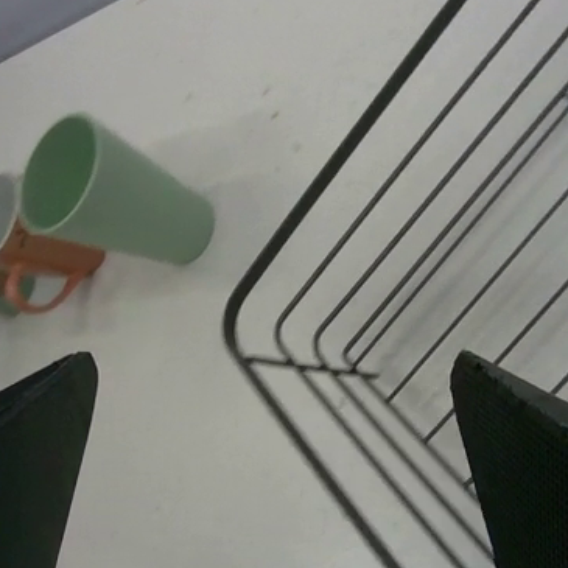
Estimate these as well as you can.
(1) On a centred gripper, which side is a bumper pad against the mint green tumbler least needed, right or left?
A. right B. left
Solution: A. right
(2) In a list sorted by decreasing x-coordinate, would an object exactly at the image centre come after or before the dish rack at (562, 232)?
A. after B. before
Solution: A. after
